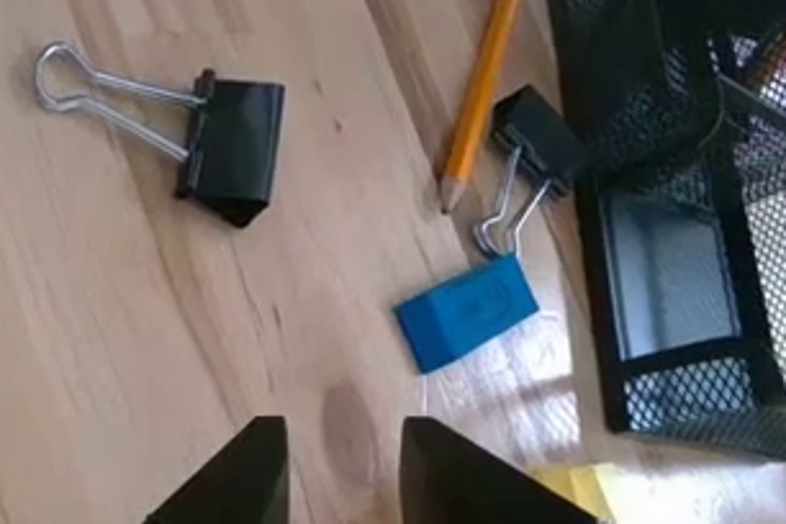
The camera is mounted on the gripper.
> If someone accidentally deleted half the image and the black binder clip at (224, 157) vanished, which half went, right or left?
left
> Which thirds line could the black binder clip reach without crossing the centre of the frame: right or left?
left
